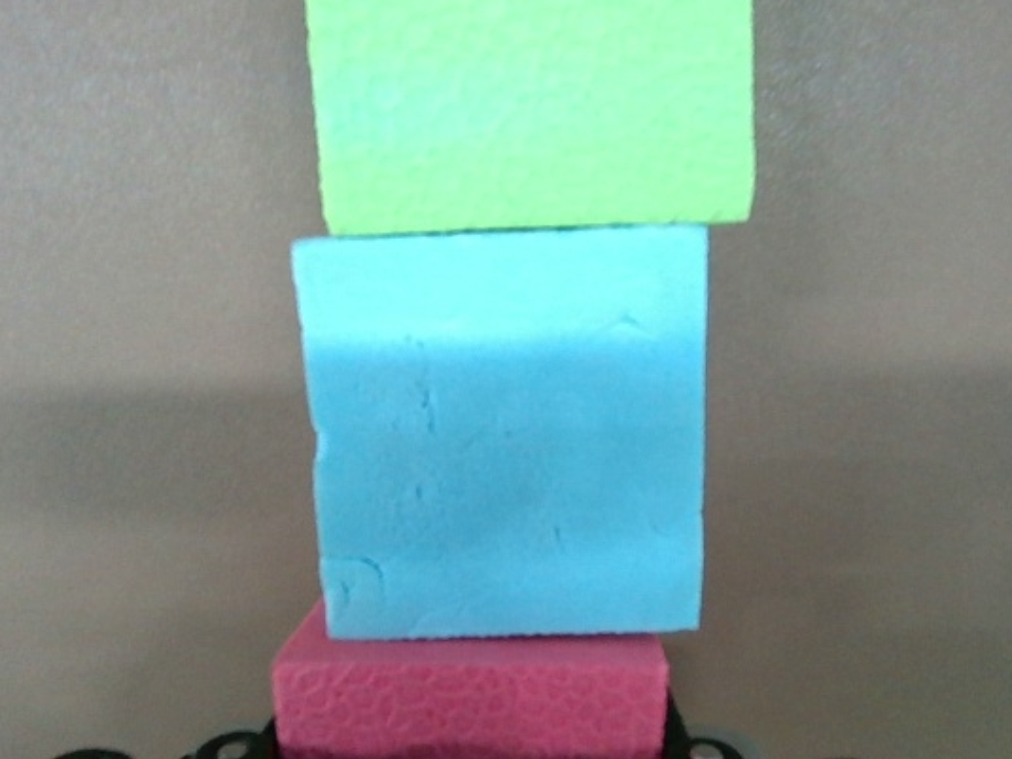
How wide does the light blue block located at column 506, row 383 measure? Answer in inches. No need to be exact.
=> Roughly 2 inches.
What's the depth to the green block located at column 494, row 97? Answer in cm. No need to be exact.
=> That's 9 centimetres.
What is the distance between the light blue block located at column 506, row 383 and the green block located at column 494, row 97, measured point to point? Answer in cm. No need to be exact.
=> Straight line: 4 centimetres.
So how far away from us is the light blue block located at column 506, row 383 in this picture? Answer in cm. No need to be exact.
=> The camera is 10 centimetres from the light blue block located at column 506, row 383.
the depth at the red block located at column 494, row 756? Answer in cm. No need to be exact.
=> It's about 11 centimetres away.
